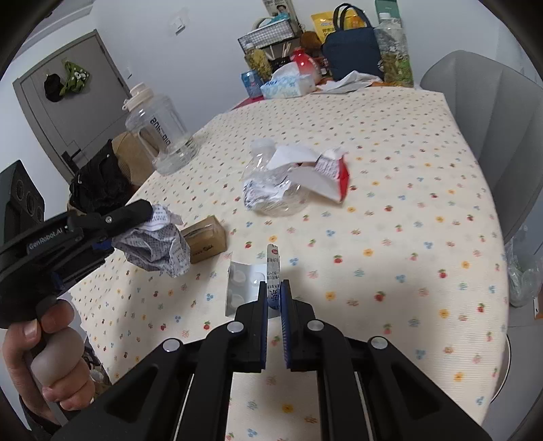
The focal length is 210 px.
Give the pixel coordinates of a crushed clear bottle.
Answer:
[272,190]

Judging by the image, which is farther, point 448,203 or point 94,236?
point 448,203

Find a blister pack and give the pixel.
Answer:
(253, 278)

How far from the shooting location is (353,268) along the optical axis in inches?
5.99

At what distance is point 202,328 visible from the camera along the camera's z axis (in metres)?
0.162

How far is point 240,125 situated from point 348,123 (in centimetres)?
28.1

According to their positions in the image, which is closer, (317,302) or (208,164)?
(317,302)

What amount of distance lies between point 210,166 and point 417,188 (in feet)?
1.074

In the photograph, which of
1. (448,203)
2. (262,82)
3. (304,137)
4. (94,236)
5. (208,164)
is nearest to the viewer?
(94,236)

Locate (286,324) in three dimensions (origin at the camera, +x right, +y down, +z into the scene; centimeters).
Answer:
(0.6, 3.8, 8.1)

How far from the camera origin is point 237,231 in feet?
0.734

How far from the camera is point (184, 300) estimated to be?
187 mm

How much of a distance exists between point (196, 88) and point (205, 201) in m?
1.218

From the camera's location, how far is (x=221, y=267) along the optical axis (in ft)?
0.652

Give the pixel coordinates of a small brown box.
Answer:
(205, 239)

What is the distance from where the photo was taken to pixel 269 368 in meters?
0.124

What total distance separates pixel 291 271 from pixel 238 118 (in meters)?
0.517

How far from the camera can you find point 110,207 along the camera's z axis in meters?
0.562

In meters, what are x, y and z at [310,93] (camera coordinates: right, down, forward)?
(0.104, -0.377, 0.469)

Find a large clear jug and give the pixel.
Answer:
[163, 136]

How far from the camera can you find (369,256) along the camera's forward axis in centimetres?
15.3

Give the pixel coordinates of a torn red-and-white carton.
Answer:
[322,173]
